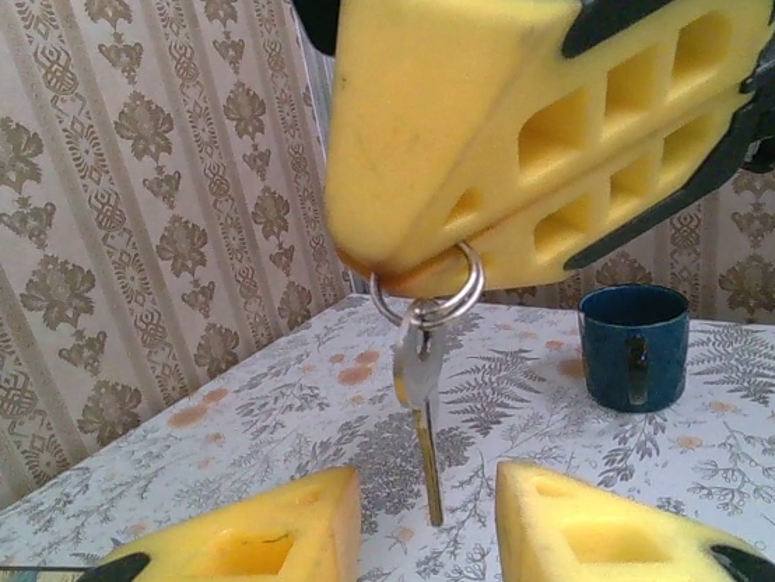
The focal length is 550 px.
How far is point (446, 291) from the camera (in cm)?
7.6
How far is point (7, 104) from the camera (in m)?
0.48
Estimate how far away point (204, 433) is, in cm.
54.3
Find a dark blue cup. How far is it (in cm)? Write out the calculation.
Pixel: (641, 339)
Opposite edges: (582, 348), (687, 348)
Size in the image = 687 - 582 = 105 px
Actual size ≈ 8.2 cm
Distance from the camera = focal length · actual size / size in the image = 550 · 8.2 / 105 = 43.0 cm
